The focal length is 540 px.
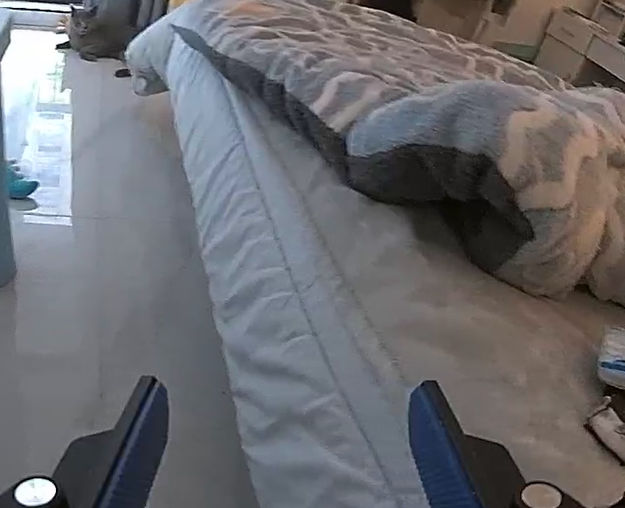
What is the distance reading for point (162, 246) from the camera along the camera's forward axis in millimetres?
1020

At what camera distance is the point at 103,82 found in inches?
59.56

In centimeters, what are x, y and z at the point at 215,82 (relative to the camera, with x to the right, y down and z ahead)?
(-15.4, -27.6, 82.6)

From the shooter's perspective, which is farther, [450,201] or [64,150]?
[64,150]

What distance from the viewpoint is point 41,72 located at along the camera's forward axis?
1457 millimetres

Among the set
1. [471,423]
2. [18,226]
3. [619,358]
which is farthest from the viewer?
[18,226]

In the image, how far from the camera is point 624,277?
45.5 cm

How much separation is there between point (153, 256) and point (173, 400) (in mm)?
326

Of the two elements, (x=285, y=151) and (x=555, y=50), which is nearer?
(x=285, y=151)

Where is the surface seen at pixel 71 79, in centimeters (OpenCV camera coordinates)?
(-74.0, -54.2, 148.0)

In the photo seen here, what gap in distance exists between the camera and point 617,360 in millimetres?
357

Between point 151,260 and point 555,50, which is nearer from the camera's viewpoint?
point 151,260

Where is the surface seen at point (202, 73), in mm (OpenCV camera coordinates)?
(-191, -316, 893)

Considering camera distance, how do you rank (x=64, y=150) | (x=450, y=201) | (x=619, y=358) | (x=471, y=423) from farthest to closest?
(x=64, y=150) > (x=450, y=201) > (x=619, y=358) > (x=471, y=423)

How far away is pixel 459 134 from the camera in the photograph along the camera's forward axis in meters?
0.378

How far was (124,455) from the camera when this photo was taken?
0.090 meters

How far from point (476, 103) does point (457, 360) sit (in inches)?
7.37

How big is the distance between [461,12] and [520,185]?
2063mm

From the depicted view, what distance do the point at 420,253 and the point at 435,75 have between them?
520 mm

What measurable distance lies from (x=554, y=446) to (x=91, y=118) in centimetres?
135.5

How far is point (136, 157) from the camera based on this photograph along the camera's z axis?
4.073 feet

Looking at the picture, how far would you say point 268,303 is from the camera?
497mm

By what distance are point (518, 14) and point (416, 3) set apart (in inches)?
29.97
